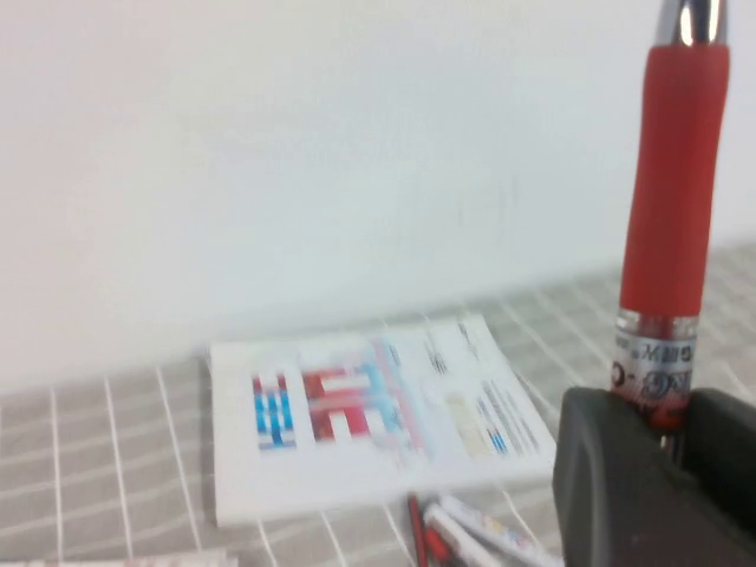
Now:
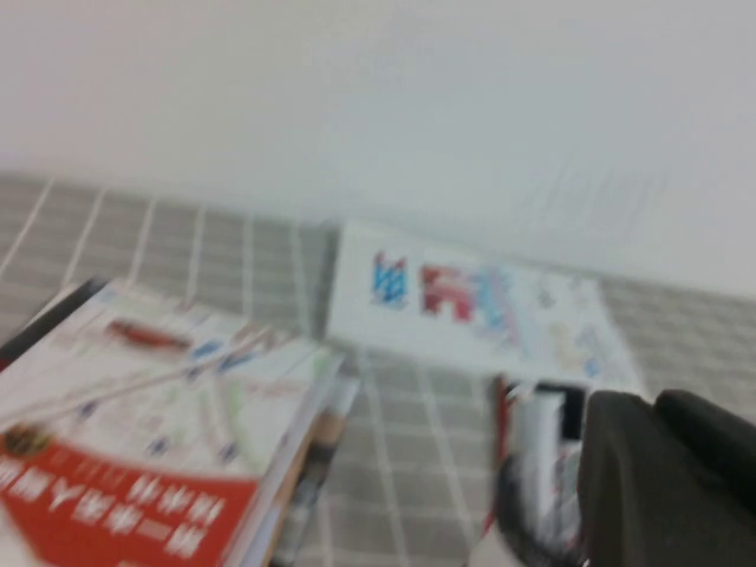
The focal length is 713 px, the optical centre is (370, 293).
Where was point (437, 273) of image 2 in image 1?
[320, 378]
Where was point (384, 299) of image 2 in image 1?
[271, 440]
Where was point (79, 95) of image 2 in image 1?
out of view
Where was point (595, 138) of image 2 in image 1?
[432, 183]
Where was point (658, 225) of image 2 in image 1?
[523, 235]
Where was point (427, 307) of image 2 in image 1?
[317, 433]
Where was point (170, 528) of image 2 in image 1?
out of view
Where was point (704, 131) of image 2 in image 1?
[536, 139]
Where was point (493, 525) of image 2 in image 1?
out of view
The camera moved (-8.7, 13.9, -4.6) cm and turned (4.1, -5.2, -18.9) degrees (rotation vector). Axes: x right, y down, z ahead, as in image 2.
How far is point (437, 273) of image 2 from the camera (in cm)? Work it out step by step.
Match in image 1: (320, 378)
Lens distortion: small
Without the rotation = (320, 378) rotated by (-4.1, 5.2, 18.9) degrees = (350, 419)
Disparity in y = 419 − 273 = 146 px
Pixels from centre = 419 − 293 = 126 px
Depth = (focal length × move down − pixels from centre × move ahead) / disparity = (713 × 13.9 − 126 × (-4.6)) / 146 = (9910.7 − (-579.6)) / 146 = 10490.3 / 146 = 71.9 cm
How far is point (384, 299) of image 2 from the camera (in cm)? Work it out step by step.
Match in image 1: (271, 440)
Lens distortion: small
Without the rotation = (271, 440) rotated by (-4.1, 5.2, 18.9) degrees = (283, 461)
Disparity in y = 461 − 299 = 162 px
Pixels from centre = 461 − 293 = 168 px
Depth = (focal length × move down − pixels from centre × move ahead) / disparity = (713 × 13.9 − 168 × (-4.6)) / 162 = (9910.7 − (-772.8)) / 162 = 10683.5 / 162 = 65.9 cm
